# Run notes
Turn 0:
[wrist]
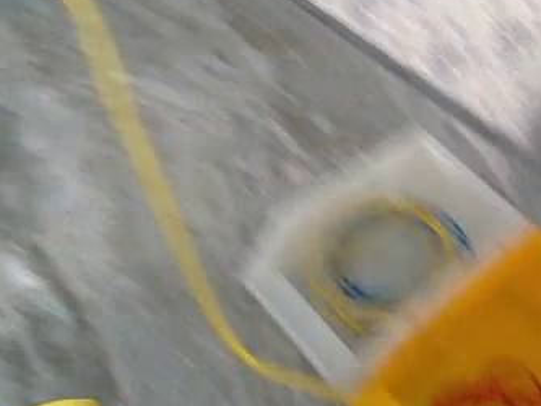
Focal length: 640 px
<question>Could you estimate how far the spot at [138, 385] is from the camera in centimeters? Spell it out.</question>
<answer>Forty-seven centimetres.</answer>
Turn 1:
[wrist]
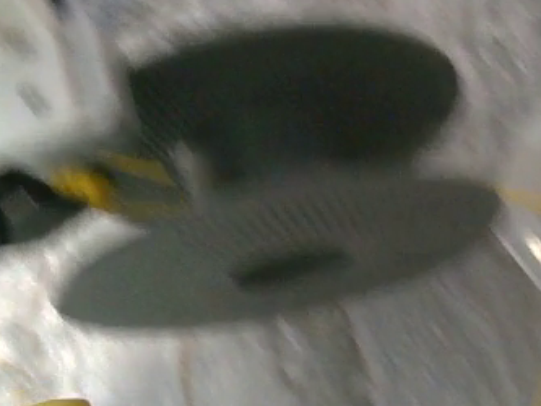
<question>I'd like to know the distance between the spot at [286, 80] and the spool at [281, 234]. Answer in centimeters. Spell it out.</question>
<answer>Six centimetres.</answer>
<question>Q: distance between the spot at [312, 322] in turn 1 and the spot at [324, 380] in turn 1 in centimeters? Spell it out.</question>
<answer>Four centimetres.</answer>
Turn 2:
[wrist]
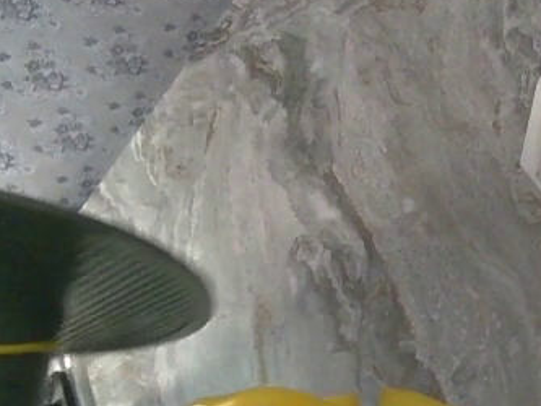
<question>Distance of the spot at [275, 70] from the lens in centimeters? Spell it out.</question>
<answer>Sixty centimetres.</answer>
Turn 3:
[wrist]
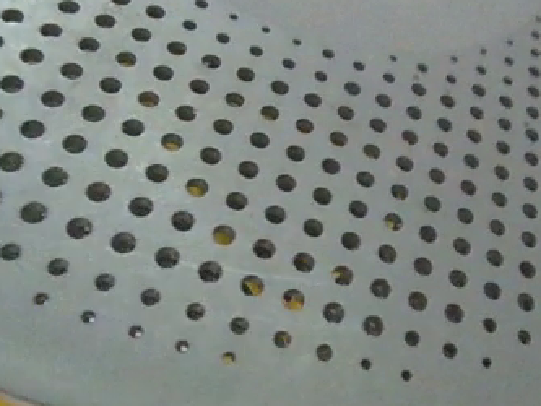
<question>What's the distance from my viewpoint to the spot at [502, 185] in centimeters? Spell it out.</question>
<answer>Eight centimetres.</answer>
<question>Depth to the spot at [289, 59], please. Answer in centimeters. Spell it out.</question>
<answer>Eight centimetres.</answer>
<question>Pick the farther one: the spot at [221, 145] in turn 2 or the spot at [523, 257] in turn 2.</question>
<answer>The spot at [221, 145] in turn 2.</answer>
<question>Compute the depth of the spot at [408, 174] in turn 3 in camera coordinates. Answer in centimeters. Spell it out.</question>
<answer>Eight centimetres.</answer>
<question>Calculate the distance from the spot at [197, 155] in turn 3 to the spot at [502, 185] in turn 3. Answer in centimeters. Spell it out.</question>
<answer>Four centimetres.</answer>
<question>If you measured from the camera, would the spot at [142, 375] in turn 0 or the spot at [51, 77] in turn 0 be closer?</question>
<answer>The spot at [142, 375] in turn 0.</answer>
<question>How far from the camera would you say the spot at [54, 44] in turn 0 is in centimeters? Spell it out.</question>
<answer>Sixty-eight centimetres.</answer>
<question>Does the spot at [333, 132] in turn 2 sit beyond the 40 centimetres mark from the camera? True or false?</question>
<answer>True.</answer>
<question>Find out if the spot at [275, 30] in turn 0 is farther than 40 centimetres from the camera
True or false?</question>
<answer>True.</answer>
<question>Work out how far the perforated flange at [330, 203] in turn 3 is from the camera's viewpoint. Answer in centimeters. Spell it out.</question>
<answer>Seven centimetres.</answer>
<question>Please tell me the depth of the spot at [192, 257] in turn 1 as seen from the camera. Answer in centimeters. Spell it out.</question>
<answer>Twenty-four centimetres.</answer>
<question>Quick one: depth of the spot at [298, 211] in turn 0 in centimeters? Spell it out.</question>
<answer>Forty-six centimetres.</answer>
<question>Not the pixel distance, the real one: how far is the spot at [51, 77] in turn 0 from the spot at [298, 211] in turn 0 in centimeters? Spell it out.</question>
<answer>Thirty-three centimetres.</answer>
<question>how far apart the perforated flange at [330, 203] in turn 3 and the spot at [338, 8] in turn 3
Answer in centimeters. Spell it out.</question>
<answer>Three centimetres.</answer>
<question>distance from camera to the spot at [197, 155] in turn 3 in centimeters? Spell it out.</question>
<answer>Seven centimetres.</answer>
